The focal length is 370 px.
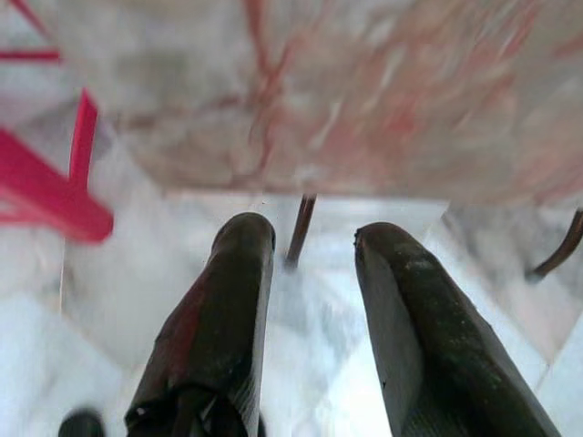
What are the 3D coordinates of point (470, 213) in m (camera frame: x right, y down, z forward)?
(0.364, -0.002, 0.745)

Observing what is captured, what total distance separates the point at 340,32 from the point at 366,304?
7.66 inches

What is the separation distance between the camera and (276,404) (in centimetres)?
62.8

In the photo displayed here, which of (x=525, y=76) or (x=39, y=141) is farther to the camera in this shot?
(x=39, y=141)

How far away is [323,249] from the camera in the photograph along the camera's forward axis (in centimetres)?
70.5

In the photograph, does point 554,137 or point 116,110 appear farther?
point 554,137

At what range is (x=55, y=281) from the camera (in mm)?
658

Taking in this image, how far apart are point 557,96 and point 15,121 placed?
96.1cm

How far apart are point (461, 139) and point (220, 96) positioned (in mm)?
230

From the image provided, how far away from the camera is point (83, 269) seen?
66.7 cm

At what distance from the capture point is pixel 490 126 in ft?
1.094

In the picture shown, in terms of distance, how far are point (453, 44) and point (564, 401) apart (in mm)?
728

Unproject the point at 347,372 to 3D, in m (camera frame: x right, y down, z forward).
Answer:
(0.099, 0.279, 0.646)

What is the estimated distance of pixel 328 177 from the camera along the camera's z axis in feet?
1.427

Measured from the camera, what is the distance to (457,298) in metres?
0.065

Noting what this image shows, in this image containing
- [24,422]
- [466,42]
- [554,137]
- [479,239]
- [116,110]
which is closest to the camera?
[466,42]

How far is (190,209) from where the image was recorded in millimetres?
711

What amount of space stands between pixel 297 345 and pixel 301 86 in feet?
1.648

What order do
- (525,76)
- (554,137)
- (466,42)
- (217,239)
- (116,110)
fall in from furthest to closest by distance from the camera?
(554,137), (116,110), (525,76), (466,42), (217,239)

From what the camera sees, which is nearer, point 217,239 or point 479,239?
point 217,239

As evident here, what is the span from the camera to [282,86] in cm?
27.8

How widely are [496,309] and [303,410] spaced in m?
0.408

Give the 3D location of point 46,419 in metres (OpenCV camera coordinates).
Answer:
(-0.398, 0.333, 0.597)
